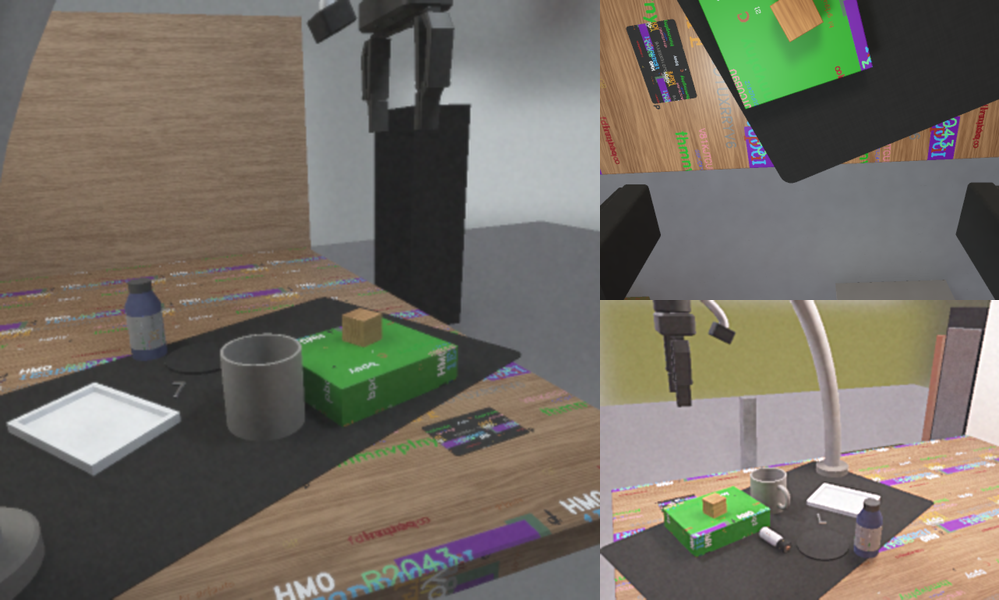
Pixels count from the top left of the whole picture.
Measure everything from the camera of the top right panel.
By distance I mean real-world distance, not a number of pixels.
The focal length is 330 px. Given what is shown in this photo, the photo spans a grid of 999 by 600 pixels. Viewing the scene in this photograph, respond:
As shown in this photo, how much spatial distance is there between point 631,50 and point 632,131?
9.7 centimetres

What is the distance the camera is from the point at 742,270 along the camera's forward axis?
5.166 ft

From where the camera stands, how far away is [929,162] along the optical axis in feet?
4.294

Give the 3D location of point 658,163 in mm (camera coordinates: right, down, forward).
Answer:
(-180, 17, 422)

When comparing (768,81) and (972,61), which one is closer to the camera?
(768,81)

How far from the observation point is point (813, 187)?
1.365 m

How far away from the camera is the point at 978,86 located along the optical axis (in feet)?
1.221

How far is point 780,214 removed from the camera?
1427mm

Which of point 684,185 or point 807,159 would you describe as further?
point 684,185

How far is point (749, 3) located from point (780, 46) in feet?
0.150

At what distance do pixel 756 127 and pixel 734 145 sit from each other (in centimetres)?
3.9

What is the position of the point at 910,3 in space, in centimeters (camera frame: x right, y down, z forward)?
(11.3, -14.8, 33.5)

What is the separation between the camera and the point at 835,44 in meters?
0.312

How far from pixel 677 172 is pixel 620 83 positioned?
3.341 ft

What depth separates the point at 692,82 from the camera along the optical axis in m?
0.374

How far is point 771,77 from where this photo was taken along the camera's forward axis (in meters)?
0.327

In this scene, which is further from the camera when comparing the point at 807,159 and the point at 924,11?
the point at 807,159

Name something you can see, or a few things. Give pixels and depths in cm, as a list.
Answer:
- box [781, 60]: 32.0 cm
- cube [796, 16]: 27.2 cm
- card [662, 61]: 36.4 cm
